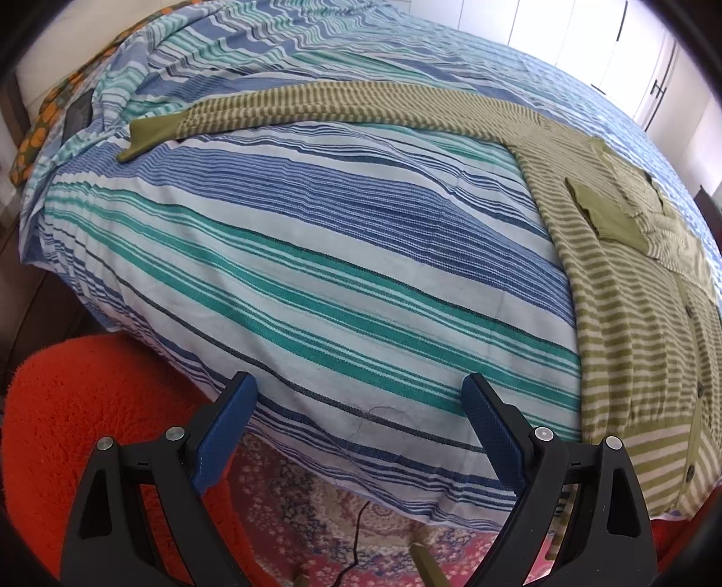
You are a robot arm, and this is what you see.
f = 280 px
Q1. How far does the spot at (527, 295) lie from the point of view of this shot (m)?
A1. Looks like 0.126m.

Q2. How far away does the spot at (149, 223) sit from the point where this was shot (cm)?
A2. I'd say 14.2cm.

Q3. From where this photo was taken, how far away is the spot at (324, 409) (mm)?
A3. Roughly 108mm from the viewpoint.

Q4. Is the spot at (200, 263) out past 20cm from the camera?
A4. no

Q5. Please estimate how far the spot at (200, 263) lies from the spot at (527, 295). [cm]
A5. Around 17.1cm, point to point.

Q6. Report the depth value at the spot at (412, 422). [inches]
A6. 4.2in or so.

